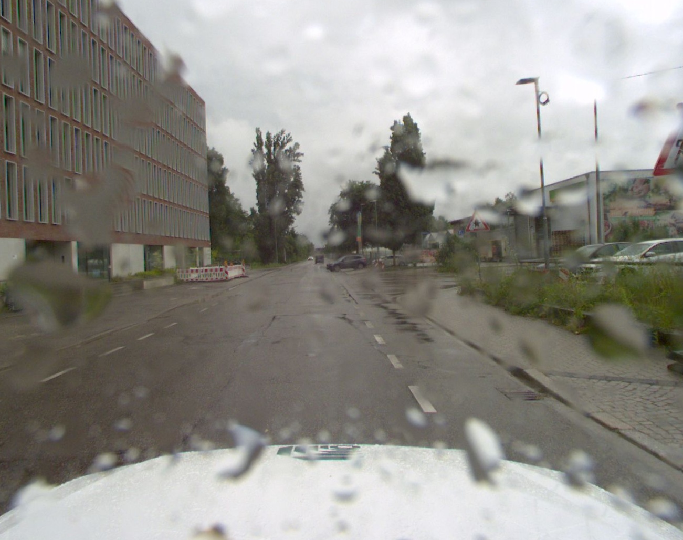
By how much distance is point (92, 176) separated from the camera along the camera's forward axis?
109ft

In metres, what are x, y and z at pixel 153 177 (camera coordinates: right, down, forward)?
(-16.96, -8.20, 44.50)

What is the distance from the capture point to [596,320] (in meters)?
8.90

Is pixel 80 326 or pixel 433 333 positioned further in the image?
pixel 80 326

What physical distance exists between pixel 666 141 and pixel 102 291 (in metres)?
25.4

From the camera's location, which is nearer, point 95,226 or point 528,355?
point 528,355

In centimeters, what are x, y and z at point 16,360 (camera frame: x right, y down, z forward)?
(-618, 168, 936)

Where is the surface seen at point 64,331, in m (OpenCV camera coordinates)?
(-7.67, 1.66, 13.66)

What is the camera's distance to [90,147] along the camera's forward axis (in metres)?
33.1

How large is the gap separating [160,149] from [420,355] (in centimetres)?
4446

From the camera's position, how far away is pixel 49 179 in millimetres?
28326

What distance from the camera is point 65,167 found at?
2996cm

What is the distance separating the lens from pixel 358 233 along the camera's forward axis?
225ft

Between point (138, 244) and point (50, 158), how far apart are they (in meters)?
13.3

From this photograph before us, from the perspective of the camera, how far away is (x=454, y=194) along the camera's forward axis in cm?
1795

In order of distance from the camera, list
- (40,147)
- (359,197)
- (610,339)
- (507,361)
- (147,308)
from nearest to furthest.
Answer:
(507,361) < (610,339) < (147,308) < (40,147) < (359,197)

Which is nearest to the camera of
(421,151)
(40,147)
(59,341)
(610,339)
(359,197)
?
(610,339)

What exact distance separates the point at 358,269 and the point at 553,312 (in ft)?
146

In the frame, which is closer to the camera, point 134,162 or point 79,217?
point 79,217

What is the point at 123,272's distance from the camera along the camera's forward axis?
3788cm

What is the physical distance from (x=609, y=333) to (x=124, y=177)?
37.8 meters

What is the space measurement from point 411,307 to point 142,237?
32.3 meters

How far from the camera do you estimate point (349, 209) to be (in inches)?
2865
